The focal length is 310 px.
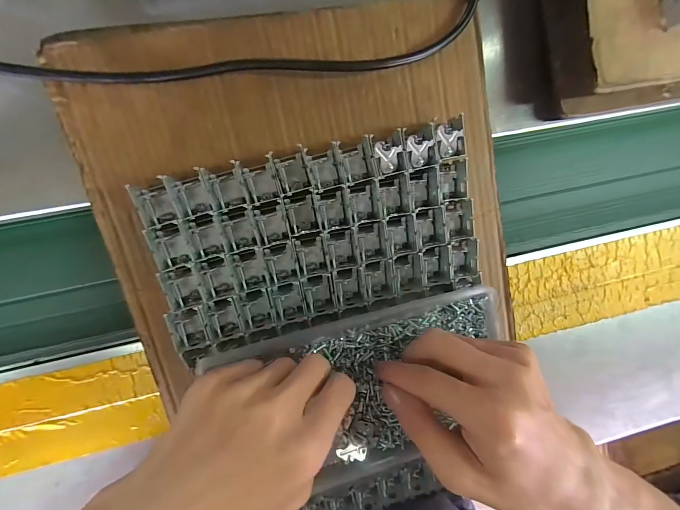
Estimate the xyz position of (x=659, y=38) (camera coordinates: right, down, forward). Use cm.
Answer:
(24.4, -16.5, 23.5)

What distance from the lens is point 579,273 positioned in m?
0.314

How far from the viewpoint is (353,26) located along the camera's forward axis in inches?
8.99

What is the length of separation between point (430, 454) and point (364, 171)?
18.9cm

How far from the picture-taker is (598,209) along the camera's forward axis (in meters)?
0.345

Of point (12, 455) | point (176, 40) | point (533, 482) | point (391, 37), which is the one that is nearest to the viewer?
point (533, 482)

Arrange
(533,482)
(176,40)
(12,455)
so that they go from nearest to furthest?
(533,482) → (176,40) → (12,455)

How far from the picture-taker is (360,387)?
0.222 metres

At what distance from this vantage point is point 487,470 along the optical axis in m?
0.158

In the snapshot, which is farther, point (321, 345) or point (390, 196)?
point (390, 196)

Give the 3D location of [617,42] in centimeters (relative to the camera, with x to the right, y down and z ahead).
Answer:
(20.5, -15.8, 22.8)

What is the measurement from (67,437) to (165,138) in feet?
0.871

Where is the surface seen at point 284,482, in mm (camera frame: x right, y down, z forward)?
(-24, 100, 135)

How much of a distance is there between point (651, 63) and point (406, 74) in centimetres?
18.4

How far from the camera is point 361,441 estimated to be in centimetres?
22.9

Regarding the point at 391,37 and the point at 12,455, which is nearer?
the point at 391,37

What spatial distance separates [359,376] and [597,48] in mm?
295

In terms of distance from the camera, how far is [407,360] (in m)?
0.200

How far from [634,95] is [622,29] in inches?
2.69

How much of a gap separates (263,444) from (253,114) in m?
0.213

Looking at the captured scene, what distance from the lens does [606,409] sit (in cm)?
33.6

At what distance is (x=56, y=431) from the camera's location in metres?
0.261
